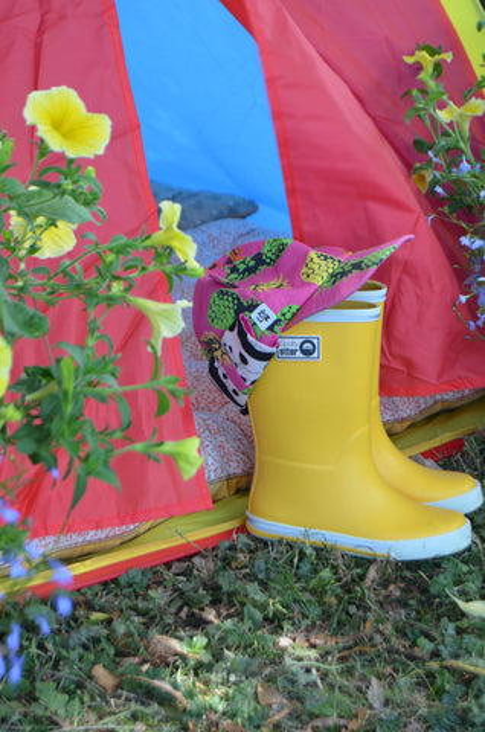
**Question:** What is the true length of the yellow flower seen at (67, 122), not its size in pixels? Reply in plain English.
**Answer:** close to 5.2 centimetres

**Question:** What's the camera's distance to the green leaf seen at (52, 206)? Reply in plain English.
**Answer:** I'd estimate 68.0 centimetres.

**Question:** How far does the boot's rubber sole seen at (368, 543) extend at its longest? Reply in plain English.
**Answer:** I make the boot's rubber sole seen at (368, 543) about 18.5 centimetres.

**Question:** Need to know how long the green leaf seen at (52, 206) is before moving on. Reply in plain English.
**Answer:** Around 4.4 centimetres, longest side.

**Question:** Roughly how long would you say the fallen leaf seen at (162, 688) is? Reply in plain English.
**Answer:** It's 4.9 centimetres long.

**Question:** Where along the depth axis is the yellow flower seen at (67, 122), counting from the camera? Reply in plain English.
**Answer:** That's 67.9 centimetres.

